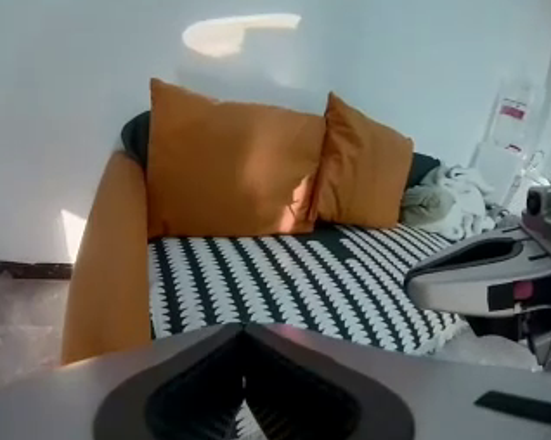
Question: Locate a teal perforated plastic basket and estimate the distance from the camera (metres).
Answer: I don't see the teal perforated plastic basket anywhere in the frame.

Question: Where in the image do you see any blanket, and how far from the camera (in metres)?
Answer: (278, 274), 0.614 meters

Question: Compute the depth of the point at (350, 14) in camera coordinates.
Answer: about 0.636 meters

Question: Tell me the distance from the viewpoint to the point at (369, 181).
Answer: about 0.796 meters

